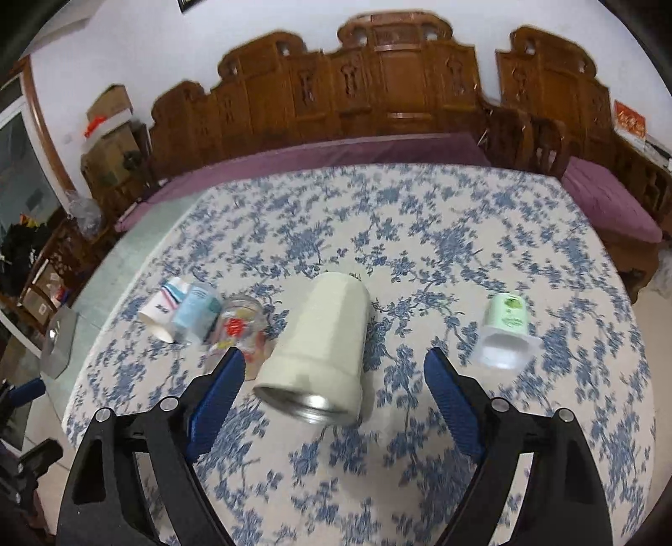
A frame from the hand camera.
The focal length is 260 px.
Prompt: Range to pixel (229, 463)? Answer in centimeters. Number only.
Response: 20.5

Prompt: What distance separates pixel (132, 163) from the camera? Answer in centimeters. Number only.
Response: 125.1

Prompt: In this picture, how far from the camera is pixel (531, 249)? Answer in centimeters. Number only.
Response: 30.7

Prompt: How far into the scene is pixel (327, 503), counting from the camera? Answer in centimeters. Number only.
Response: 16.9

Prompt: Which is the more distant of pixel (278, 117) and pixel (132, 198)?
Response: pixel (132, 198)

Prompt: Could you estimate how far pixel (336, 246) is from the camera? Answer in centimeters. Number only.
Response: 39.5

